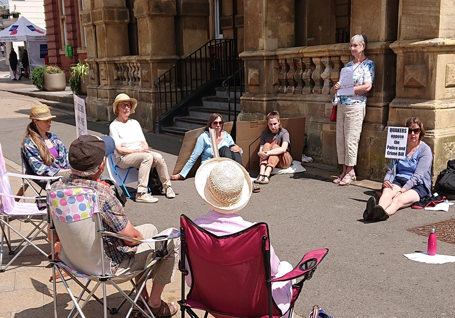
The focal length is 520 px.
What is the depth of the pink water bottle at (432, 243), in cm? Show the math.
Opposite edges: (433, 228), (431, 255)
Physical size ≈ 25.7 cm
Size in pixels = √((433 − 431)² + (255 − 228)²) = 27 px
Depth = focal length × physical size ÷ size in pixels = 520 × 25.7 ÷ 27 = 495.0 cm
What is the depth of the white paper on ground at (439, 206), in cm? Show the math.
Opposite edges: (424, 209), (454, 203)
Physical size ≈ 37.9 cm
Size in pixels = √((454 − 424)² + (209 − 203)²) = 31 px
Depth = focal length × physical size ÷ size in pixels = 520 × 37.9 ÷ 31 = 635.7 cm
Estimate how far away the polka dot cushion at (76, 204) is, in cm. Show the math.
Opposite edges: (48, 204), (98, 204)
Physical size ≈ 30.9 cm
Size in pixels = 98 − 48 = 50 px
Depth = focal length × physical size ÷ size in pixels = 520 × 30.9 ÷ 50 = 321.4 cm
